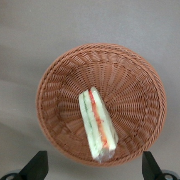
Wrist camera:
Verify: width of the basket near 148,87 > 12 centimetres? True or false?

true

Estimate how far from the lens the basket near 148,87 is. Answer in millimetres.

Approximately 369 millimetres.

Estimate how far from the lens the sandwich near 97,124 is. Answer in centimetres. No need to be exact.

About 33 centimetres from the camera.

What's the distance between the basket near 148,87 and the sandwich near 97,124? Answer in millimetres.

Somewhere around 146 millimetres.

